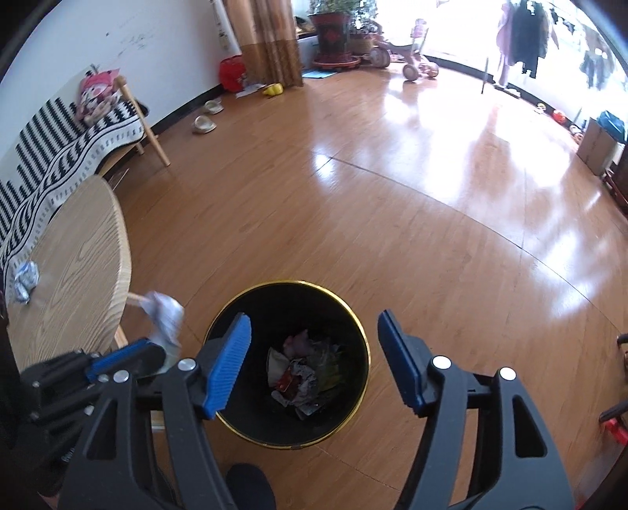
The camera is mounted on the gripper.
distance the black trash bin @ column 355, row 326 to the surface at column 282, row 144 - 0.969 metres.
